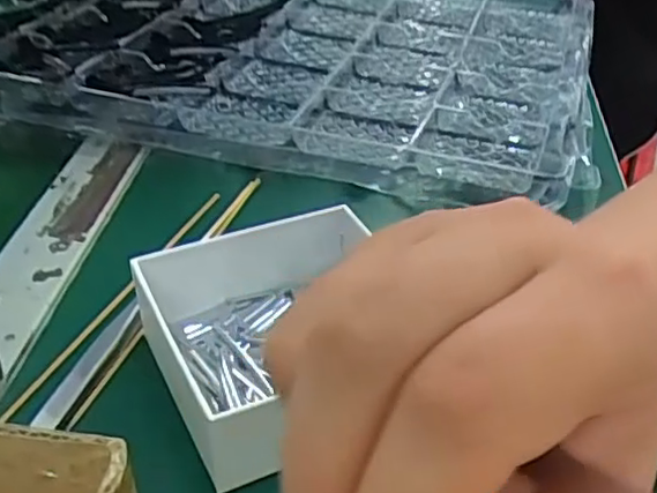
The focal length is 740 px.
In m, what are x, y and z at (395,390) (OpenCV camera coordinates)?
(0.010, 0.021, 0.107)

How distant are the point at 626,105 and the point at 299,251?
85.9cm

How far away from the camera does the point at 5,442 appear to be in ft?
0.74

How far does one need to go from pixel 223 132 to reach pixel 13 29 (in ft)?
0.56

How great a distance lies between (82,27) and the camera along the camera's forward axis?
0.56 metres

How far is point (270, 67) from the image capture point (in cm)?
52.1

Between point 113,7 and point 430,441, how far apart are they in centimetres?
54.5

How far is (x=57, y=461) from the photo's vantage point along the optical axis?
0.751 ft

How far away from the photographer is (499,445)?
10.0 centimetres

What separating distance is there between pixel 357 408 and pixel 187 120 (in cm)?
35.8

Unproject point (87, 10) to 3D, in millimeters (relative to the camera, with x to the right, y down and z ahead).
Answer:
(-170, -166, 556)

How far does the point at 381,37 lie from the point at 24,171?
263mm

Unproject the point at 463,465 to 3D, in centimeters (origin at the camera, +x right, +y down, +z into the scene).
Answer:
(1.9, 3.0, 9.9)

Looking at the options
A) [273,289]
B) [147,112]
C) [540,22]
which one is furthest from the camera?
[540,22]

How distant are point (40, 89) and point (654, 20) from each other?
81.8 cm

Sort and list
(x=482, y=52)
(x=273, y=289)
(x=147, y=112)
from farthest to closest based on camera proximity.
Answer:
(x=482, y=52), (x=147, y=112), (x=273, y=289)

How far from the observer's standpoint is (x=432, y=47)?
0.56 meters

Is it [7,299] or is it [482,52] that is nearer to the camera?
[7,299]

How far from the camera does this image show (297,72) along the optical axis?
1.697ft

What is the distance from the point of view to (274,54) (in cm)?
53.0

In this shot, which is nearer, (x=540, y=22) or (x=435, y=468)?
(x=435, y=468)

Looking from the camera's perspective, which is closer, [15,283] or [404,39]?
[15,283]

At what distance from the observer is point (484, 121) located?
464 mm
